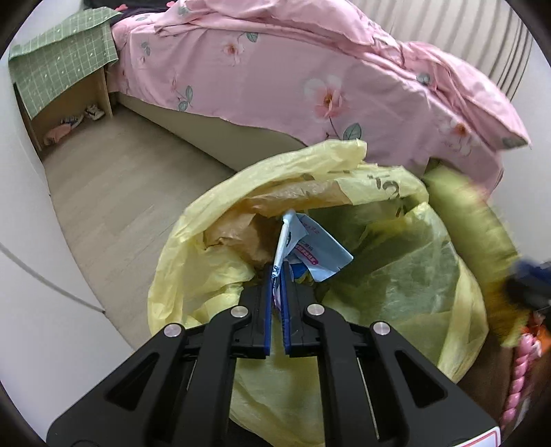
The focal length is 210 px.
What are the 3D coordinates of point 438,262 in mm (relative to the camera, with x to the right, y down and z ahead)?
(158, 41, 153)

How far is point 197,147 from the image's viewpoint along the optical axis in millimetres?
827

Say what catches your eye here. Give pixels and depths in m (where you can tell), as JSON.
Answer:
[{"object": "light blue wrapper", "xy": [310, 251], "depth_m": 0.143}, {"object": "green cloth", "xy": [65, 65]}, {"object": "pink floral quilt", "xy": [310, 79], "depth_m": 0.399}, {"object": "yellow trash bag", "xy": [396, 275]}]

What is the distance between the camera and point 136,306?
496mm

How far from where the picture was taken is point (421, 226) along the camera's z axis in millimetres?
167

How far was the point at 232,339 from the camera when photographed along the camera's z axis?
6.2cm

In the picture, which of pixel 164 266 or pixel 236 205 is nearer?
pixel 164 266

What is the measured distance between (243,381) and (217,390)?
2.33 inches

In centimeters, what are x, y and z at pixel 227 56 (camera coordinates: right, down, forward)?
(-12.8, -45.6, 45.2)

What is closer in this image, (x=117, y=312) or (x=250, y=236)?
(x=250, y=236)

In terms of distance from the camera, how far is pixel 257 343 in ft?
0.204

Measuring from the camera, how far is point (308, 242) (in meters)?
0.140

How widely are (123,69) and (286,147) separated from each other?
1.052 m

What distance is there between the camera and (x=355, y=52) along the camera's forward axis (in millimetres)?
310

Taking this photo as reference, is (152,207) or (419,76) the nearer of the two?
(419,76)

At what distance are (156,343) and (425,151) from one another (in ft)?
1.653

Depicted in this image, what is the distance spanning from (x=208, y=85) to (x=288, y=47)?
1.017ft

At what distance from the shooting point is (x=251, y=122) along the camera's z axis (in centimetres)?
57.1
